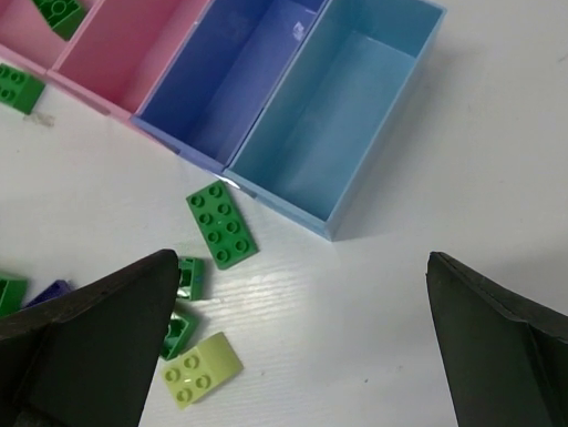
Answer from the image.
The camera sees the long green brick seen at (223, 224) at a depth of 340 millimetres.
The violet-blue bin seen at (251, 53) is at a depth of 367 millimetres.
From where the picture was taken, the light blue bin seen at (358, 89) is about 347 millimetres away.
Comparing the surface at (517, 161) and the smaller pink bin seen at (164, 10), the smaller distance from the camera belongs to the surface at (517, 161).
